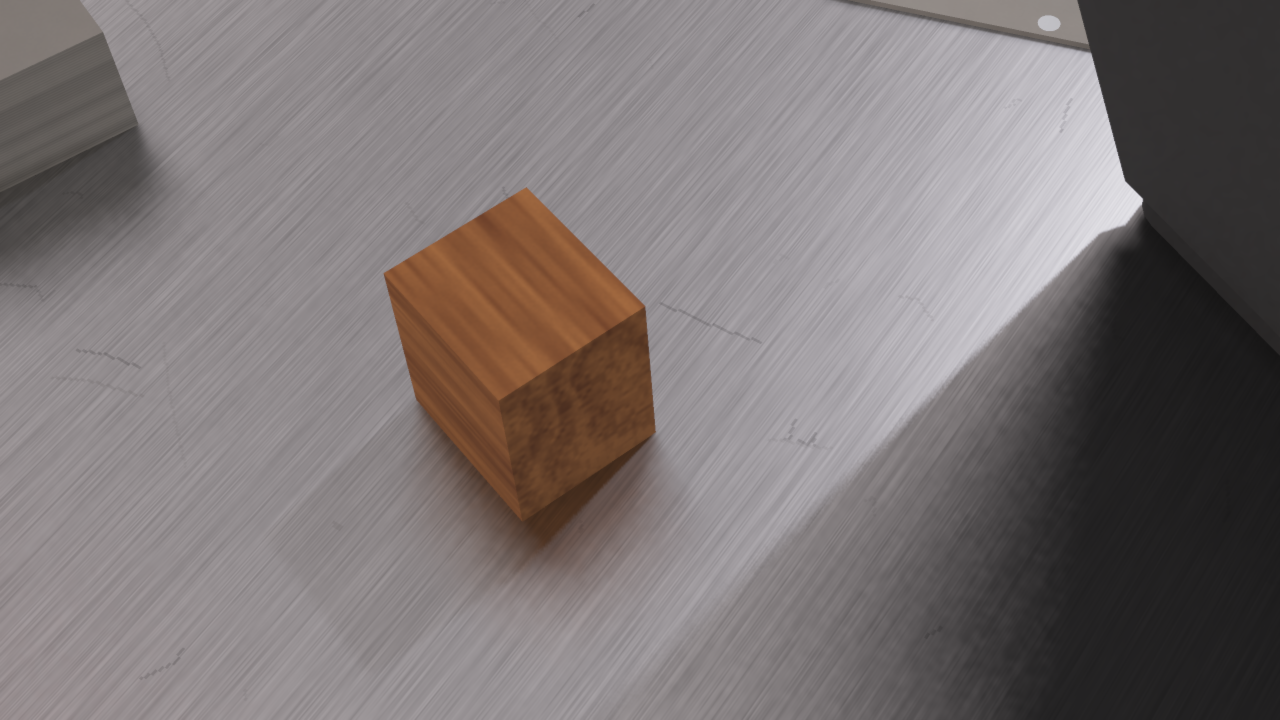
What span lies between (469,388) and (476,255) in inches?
1.02

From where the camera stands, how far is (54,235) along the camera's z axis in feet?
1.373

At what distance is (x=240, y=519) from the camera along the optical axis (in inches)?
14.68

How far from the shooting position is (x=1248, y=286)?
370mm

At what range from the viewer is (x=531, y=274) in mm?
352

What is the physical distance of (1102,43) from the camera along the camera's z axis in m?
0.347

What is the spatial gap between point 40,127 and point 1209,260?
0.822 feet

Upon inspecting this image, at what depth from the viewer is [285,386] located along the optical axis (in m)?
0.391

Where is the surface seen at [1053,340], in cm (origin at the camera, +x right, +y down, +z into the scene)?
(8.4, -0.4, 38.8)

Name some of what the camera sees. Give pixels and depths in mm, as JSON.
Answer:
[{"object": "block", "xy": [525, 351], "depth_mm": 342}]

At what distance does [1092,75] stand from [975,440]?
10.4 cm

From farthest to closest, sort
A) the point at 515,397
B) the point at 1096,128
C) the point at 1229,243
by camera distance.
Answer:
the point at 1096,128, the point at 1229,243, the point at 515,397

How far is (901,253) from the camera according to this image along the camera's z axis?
1.322 ft

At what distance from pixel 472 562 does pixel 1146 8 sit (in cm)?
15.8

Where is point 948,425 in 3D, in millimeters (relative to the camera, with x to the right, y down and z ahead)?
(61, 13, 377)

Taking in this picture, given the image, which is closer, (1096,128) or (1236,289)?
(1236,289)

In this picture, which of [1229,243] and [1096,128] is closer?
[1229,243]

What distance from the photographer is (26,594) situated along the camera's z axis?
14.39 inches
